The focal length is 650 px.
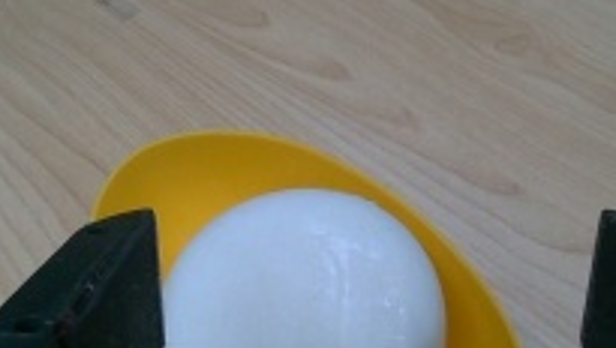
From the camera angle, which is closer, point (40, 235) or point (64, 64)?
point (40, 235)

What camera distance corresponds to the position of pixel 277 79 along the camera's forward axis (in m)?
0.271

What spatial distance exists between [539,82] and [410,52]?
5.3 centimetres

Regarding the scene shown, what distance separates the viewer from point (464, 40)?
0.899ft

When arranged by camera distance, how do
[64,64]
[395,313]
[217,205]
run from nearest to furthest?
[395,313] < [217,205] < [64,64]

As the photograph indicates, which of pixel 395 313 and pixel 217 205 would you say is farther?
pixel 217 205

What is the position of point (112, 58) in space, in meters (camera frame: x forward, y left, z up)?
(0.289, 0.084, 0.049)

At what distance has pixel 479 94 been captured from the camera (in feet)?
0.836

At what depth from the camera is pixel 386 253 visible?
14.4 cm

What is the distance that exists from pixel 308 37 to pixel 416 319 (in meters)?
0.175

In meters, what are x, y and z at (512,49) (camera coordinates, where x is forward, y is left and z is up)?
(0.268, -0.083, 0.050)

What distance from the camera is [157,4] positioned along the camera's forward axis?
0.308m

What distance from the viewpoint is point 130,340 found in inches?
3.35

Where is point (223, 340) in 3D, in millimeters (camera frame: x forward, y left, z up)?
(136, 18, -35)

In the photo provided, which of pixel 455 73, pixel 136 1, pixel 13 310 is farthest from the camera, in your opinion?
pixel 136 1

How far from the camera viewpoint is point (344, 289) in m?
0.140

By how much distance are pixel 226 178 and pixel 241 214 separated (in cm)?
3.0

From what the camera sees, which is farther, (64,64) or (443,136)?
(64,64)

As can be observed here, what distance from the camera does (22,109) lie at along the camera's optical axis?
0.275 m

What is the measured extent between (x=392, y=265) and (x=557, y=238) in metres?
0.095

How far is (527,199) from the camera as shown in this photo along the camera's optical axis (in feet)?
0.733

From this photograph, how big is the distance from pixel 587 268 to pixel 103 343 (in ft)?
0.564

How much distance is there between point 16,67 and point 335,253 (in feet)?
0.682
